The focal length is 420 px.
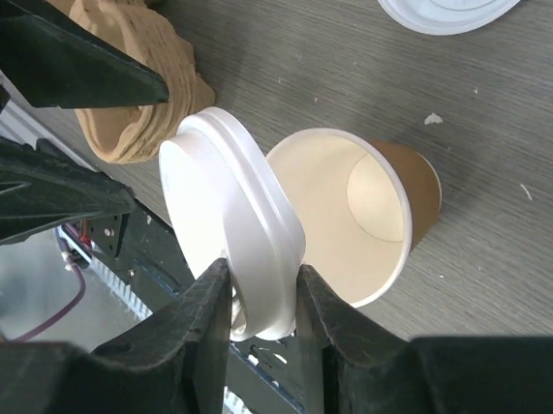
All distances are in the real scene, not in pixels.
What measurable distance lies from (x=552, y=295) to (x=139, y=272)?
38.2 centimetres

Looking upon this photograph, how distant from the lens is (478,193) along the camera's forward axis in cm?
24.1

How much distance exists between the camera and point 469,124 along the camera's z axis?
0.238m

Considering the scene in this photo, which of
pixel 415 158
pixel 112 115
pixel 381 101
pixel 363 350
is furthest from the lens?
pixel 112 115

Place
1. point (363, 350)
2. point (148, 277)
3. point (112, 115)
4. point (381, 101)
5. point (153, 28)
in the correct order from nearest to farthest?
1. point (363, 350)
2. point (381, 101)
3. point (153, 28)
4. point (112, 115)
5. point (148, 277)

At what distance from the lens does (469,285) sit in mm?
253

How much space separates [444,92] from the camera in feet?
0.799

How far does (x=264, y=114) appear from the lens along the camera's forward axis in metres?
0.324

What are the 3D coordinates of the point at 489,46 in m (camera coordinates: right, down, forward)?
(0.114, -0.086, 0.226)

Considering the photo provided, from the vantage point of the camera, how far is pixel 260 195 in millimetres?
123

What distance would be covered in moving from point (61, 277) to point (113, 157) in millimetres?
349

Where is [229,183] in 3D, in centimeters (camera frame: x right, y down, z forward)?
(-1.4, -0.7, 12.4)

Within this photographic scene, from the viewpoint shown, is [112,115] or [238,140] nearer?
[238,140]

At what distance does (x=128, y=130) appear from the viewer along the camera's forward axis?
11.92 inches

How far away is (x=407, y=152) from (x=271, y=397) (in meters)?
0.252

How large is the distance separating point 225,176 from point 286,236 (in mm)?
26

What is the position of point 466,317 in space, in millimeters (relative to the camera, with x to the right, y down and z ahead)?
(117, 68, 257)

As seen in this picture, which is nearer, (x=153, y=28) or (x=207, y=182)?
(x=207, y=182)

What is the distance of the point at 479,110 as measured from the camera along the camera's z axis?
0.234 m

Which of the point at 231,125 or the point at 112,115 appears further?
the point at 112,115

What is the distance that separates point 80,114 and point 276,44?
0.169m

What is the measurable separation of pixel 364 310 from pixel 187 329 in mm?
238

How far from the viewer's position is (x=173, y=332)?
0.081m
